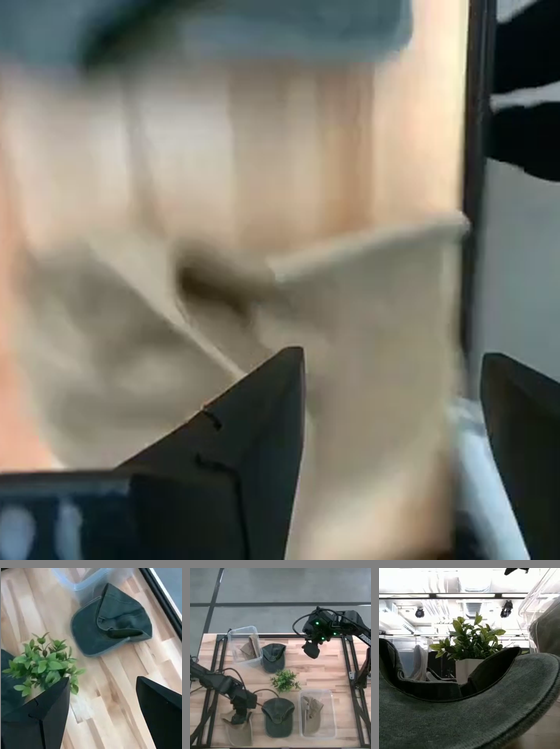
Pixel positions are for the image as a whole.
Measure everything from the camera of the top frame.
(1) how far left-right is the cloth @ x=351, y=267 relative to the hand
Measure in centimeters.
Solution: left by 1.3 centimetres
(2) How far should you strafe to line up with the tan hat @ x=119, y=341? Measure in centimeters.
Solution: left by 11.4 centimetres
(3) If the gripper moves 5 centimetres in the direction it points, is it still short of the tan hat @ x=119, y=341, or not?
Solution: yes
